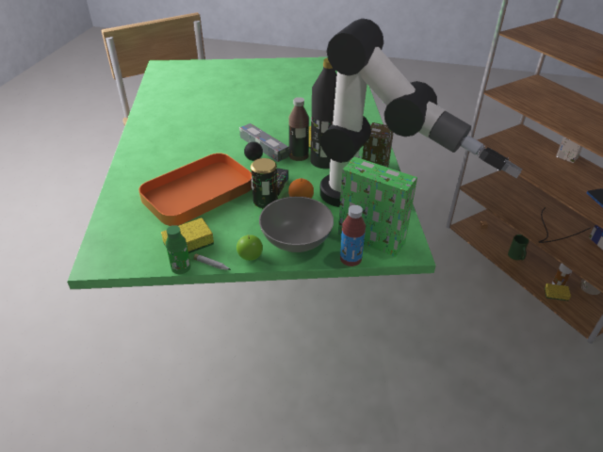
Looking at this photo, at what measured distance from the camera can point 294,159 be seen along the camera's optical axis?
1550mm

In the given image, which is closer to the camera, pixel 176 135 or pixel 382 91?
pixel 382 91

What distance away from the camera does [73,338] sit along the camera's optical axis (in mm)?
1982

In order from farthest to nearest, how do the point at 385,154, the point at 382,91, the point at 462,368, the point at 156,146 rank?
1. the point at 462,368
2. the point at 156,146
3. the point at 385,154
4. the point at 382,91

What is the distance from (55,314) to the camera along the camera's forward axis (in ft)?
6.785

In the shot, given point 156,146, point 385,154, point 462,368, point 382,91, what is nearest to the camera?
point 382,91

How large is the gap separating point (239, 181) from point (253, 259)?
0.332m

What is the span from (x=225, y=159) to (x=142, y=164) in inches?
9.70

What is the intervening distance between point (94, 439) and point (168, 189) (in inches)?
34.74

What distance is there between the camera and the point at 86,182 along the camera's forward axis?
2746mm

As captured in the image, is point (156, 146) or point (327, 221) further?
point (156, 146)

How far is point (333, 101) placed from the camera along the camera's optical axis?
1.380m

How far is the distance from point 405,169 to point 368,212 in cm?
172.6

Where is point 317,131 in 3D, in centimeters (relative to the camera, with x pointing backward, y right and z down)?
(-144.6, 4.6, -26.4)

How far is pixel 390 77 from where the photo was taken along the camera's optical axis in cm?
114.6

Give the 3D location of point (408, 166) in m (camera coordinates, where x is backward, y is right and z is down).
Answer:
(-2.877, 0.593, -0.332)

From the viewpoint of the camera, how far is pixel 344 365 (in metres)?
1.897

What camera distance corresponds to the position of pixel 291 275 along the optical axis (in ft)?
3.977

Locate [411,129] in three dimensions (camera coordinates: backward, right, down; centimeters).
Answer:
(-117.9, 24.9, -21.9)

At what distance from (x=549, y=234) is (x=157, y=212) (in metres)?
1.573

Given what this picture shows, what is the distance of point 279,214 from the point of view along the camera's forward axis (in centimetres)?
131.3

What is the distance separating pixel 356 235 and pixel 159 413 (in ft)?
3.423
